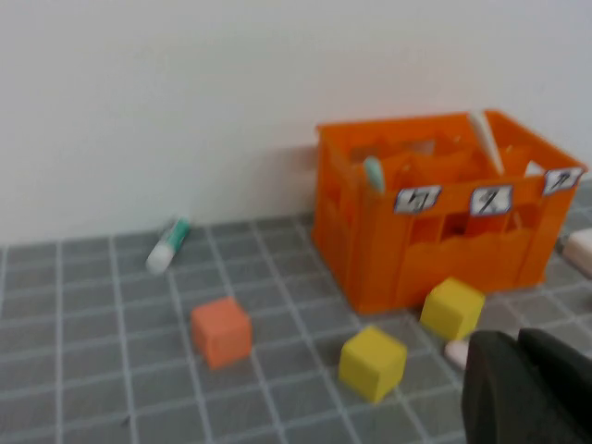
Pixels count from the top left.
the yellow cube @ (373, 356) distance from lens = 40.9 centimeters
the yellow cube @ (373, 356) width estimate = 5.3 centimeters
